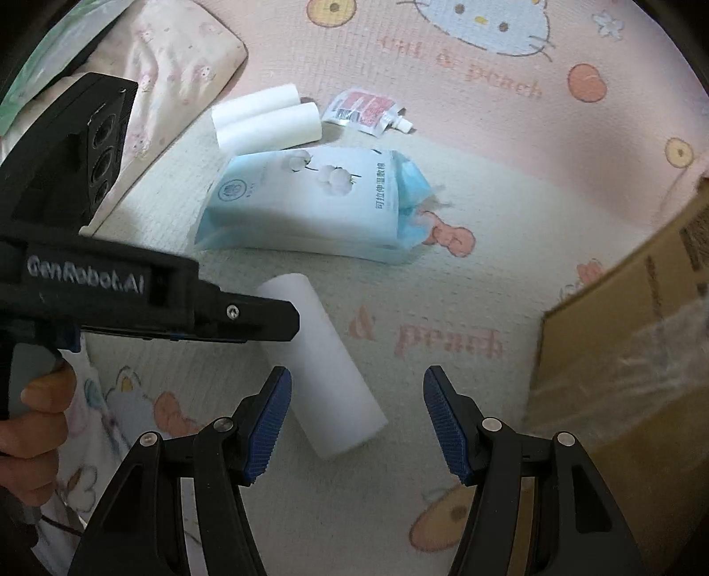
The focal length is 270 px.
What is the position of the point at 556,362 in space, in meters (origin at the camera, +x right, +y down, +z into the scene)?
(0.134, 0.043, 0.138)

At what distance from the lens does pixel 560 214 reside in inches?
9.44

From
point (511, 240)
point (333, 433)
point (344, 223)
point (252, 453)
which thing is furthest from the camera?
point (511, 240)

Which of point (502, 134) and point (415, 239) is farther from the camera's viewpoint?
point (502, 134)

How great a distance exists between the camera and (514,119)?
0.24m

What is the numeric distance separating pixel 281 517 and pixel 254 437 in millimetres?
118

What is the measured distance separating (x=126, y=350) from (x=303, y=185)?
191 millimetres

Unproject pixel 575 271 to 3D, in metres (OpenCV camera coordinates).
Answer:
(0.231, -0.026, 0.211)

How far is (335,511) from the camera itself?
13.5 cm

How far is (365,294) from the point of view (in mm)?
189

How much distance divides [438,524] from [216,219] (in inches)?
10.34

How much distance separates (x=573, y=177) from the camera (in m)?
0.24

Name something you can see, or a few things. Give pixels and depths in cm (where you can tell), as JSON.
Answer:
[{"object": "cardboard box", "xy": [629, 346]}, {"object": "cartoon-print mat", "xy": [443, 288], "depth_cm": 19.5}, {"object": "small spouted pouch", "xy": [368, 111], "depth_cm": 26.0}, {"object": "blue-and-white tissue pack", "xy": [310, 204], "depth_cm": 16.7}, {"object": "white roll", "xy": [324, 363], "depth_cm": 13.6}]

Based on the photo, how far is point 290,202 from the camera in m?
0.17

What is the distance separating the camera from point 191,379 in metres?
0.16

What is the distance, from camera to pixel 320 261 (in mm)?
197

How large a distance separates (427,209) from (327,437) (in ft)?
0.64

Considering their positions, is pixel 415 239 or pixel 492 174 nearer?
pixel 415 239
